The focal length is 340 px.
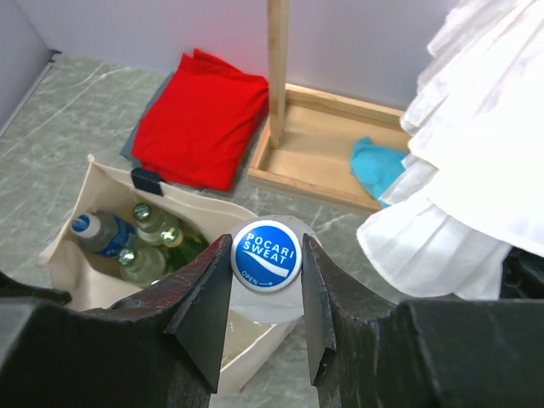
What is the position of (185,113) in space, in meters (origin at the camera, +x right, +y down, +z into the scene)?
(-0.193, -0.185, 0.694)

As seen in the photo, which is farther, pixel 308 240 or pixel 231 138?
pixel 231 138

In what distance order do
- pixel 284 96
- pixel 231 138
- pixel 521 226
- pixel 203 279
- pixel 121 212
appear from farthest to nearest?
pixel 231 138 → pixel 284 96 → pixel 121 212 → pixel 521 226 → pixel 203 279

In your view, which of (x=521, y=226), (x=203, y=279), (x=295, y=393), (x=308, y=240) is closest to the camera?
(x=203, y=279)

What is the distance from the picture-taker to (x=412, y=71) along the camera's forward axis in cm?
62.6

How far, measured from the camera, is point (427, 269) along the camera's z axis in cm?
30.1

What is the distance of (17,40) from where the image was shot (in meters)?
0.77

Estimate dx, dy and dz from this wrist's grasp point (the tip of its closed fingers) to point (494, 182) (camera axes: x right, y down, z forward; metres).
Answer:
(0.159, -0.033, 0.086)

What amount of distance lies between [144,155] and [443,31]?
55.9 cm

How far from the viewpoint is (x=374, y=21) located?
56.2 centimetres

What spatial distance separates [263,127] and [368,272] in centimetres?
38.0

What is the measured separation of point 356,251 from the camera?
638 millimetres

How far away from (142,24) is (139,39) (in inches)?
1.79

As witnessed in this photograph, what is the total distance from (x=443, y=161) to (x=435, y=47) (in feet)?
0.92

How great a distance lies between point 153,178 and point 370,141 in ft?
1.56

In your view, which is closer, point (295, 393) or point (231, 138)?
point (295, 393)

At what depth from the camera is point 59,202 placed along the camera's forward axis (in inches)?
26.42

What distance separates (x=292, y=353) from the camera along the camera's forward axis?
567 mm

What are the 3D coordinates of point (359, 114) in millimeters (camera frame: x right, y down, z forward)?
(177, -191, 726)

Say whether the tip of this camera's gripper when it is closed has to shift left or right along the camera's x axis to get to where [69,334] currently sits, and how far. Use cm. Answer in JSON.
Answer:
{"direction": "left", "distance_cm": 2.0}

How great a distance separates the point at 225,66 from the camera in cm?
73.2

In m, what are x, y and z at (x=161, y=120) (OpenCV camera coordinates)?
(-0.240, -0.169, 0.685)

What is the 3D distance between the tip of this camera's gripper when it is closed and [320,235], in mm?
510

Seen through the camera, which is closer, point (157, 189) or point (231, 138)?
point (157, 189)

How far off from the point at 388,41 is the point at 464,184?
431 millimetres

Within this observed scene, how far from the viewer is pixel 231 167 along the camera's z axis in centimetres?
66.3

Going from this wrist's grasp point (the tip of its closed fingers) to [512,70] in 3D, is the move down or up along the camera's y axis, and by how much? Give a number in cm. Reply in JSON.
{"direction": "up", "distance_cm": 12.7}
